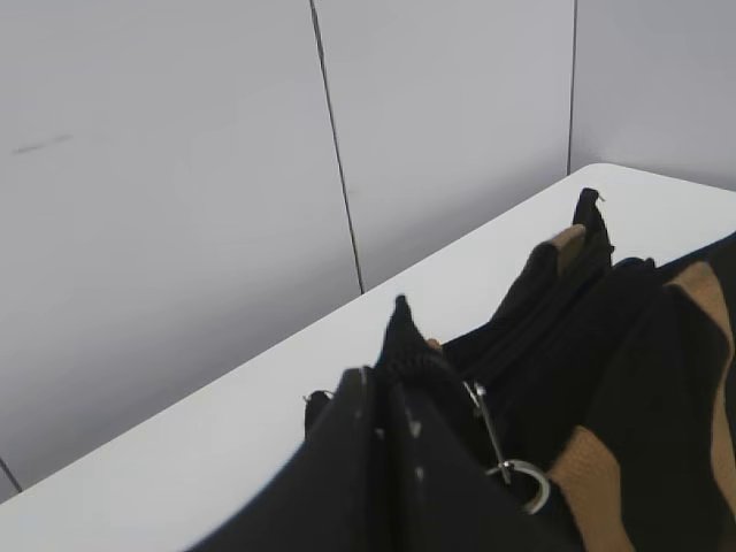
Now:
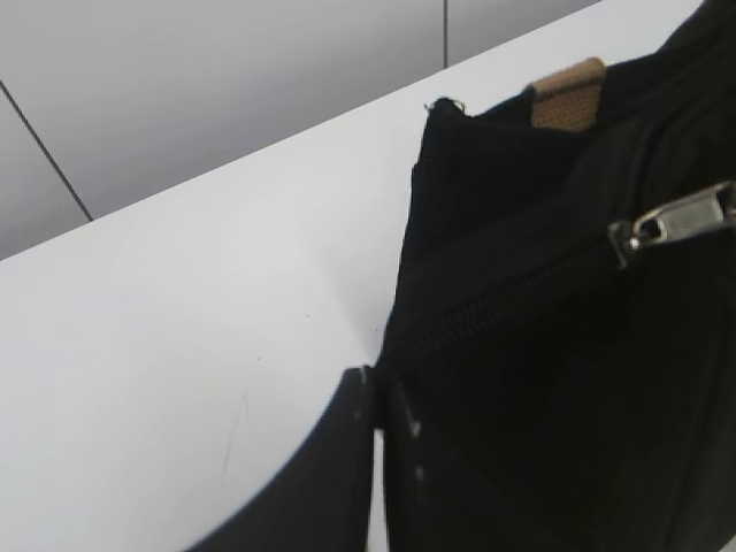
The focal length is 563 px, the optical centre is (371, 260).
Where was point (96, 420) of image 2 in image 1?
out of view
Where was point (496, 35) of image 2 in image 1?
[398, 261]
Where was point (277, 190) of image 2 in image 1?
[204, 437]
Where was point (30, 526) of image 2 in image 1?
out of view
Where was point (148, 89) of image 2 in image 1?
[80, 353]
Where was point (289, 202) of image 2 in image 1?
[215, 449]
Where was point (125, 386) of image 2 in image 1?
out of view
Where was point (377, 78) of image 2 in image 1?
[298, 310]
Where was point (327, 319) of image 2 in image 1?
out of view
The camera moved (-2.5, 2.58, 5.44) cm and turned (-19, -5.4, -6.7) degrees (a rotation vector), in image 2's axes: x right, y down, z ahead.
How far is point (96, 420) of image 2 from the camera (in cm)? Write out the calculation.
Match in image 1: out of view, so can't triangulate
Depth ≈ 33.0 cm
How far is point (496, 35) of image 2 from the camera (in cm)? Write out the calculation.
Match in image 1: (398, 261)
Lens distortion: small
Corrected for the turn = (398, 261) rotated by (19, 5.4, 6.7) degrees = (466, 73)
Parallax in y = 73 - 35 = 38 px
Pixels from centre = 73 - 260 = -187 px
Depth = (focal length * move down - pixels from centre * move ahead) / parallax = (563 * 2.58 - (-187) * 5.44) / 38 = (1452.54 - (-1017.28)) / 38 = 2469.82 / 38 = 65.0 cm
